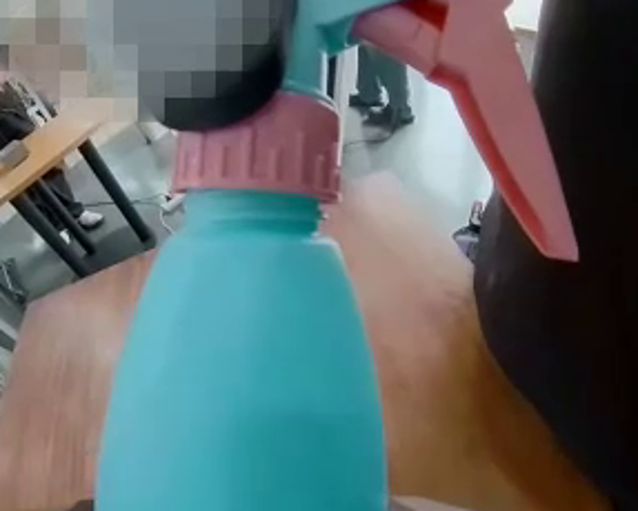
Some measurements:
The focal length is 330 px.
**Do you have the pink collar in sight? Answer yes or no.**
Yes.

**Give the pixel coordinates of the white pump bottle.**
White pump bottle not found.

**Is it the case that pixel (76, 243) lies farther from the camera than the spray bottle at (241, 469)? Answer yes or no.**
Yes.

